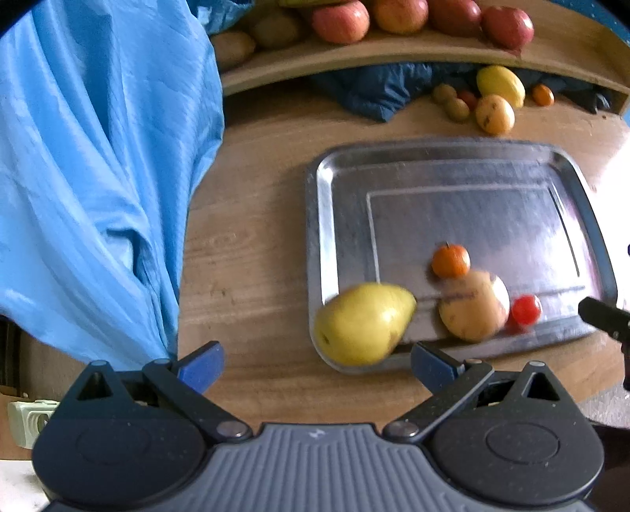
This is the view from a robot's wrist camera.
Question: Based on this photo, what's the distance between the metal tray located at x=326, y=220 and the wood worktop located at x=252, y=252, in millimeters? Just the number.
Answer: 72

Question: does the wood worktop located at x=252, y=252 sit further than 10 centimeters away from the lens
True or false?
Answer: True.

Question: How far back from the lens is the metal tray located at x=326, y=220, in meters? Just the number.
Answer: 0.245

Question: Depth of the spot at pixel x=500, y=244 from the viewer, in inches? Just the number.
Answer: 8.5

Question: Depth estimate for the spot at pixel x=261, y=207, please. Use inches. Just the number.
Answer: 10.7

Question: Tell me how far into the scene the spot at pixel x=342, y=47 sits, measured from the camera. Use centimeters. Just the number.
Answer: 25.2

